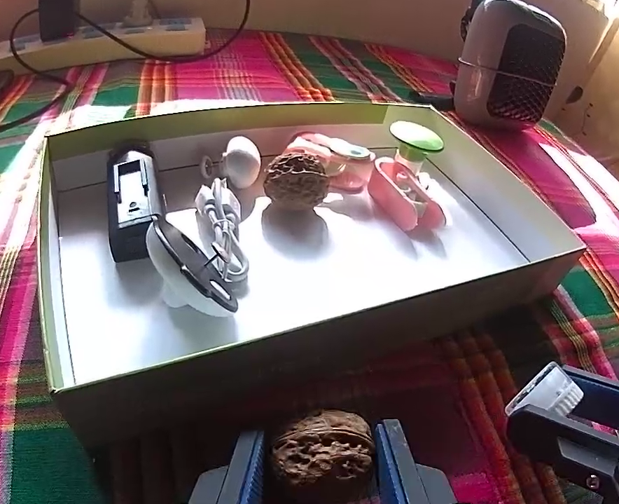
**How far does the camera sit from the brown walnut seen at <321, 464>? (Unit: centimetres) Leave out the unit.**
10.2

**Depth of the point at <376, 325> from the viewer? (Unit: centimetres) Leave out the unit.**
14.2

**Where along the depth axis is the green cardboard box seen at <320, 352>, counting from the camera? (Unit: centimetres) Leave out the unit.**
13.7

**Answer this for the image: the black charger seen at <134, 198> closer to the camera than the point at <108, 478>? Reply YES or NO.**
NO

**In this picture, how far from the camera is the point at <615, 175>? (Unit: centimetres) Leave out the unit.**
67.5

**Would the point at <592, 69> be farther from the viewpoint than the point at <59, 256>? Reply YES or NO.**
YES

